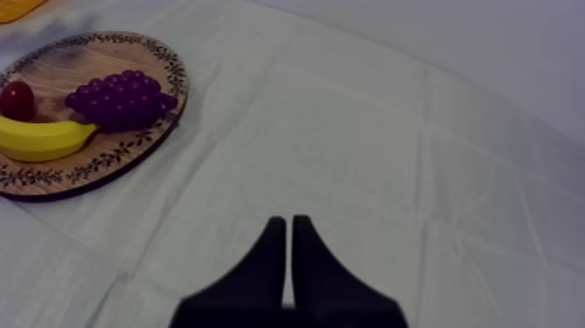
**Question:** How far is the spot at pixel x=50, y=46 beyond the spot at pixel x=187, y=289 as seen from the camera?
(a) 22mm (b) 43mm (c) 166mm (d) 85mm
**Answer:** c

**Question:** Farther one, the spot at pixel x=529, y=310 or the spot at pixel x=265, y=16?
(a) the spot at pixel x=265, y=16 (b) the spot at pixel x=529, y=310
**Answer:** a

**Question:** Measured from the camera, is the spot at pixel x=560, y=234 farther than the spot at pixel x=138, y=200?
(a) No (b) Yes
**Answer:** b

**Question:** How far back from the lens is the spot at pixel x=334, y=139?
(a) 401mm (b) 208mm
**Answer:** a

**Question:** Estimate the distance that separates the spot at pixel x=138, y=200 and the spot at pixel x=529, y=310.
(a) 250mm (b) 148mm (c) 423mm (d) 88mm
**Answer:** c

